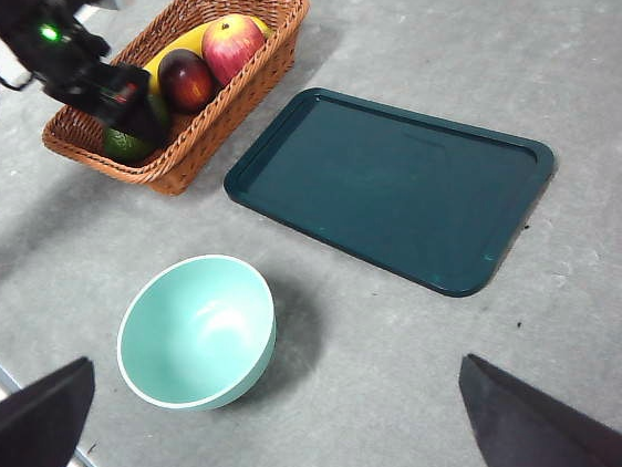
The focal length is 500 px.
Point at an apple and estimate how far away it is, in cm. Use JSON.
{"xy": [231, 40], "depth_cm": 52.6}
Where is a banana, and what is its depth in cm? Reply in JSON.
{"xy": [190, 40], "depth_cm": 60.6}
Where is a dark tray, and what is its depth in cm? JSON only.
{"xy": [426, 197], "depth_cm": 43.2}
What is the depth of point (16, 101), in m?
0.730
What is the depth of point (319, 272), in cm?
42.3
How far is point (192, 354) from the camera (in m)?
0.400
